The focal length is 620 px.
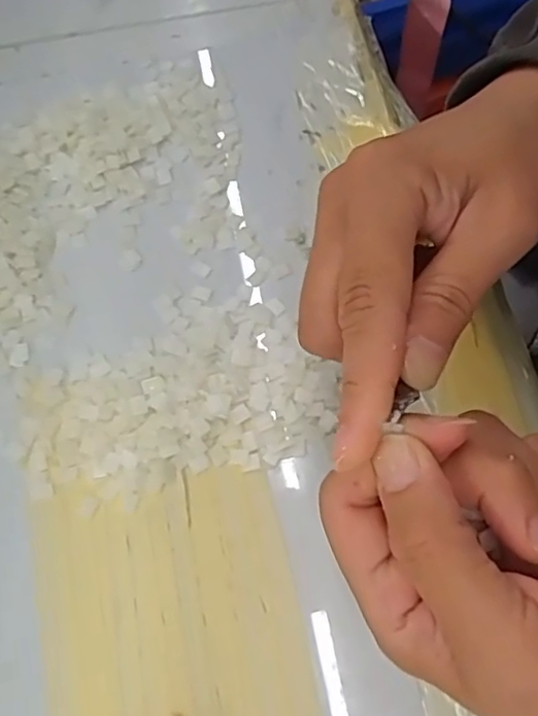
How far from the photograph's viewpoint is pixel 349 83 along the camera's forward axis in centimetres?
34.7

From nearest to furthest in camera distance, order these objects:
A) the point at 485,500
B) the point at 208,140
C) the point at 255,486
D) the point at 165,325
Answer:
the point at 485,500 → the point at 255,486 → the point at 165,325 → the point at 208,140

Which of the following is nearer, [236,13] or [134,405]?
[134,405]

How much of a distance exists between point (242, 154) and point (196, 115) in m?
0.036

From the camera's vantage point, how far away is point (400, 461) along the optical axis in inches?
6.98

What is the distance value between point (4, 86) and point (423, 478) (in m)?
0.329

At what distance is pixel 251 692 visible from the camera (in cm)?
25.1

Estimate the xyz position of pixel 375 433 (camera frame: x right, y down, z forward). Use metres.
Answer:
(0.031, 0.021, 0.180)

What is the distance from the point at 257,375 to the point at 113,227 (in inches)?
4.37

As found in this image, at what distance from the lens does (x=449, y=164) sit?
19.6 centimetres

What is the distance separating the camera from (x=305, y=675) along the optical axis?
0.253 metres

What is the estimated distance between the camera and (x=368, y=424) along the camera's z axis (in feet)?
0.592

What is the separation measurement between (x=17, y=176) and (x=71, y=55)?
0.295 feet

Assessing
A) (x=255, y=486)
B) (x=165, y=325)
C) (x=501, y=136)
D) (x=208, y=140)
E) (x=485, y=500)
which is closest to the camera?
(x=485, y=500)

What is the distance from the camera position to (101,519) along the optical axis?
0.276 metres

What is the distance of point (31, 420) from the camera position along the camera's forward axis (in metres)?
0.291

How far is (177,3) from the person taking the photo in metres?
0.370

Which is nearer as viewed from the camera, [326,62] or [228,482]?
[228,482]

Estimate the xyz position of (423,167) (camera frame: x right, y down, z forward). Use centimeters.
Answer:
(4.9, -6.1, 19.3)

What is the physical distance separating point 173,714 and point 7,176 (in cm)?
26.6

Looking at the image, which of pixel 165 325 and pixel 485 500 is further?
pixel 165 325

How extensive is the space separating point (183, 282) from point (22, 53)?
18.2 cm

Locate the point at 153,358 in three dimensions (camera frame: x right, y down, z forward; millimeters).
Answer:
(-54, -1, 297)
